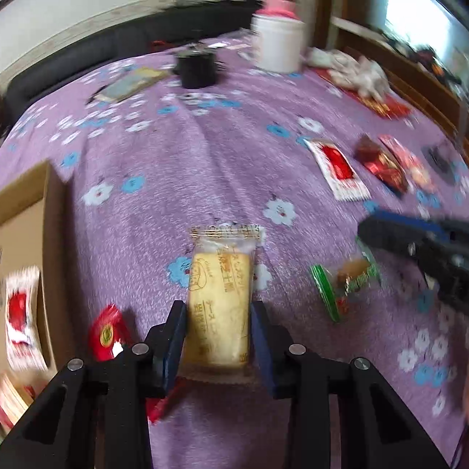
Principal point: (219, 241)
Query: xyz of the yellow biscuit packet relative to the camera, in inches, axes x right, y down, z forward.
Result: [0.0, 2.1, 4.2]
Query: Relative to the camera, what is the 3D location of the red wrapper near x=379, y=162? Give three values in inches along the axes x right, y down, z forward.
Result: [6.2, -3.3, 6.3]
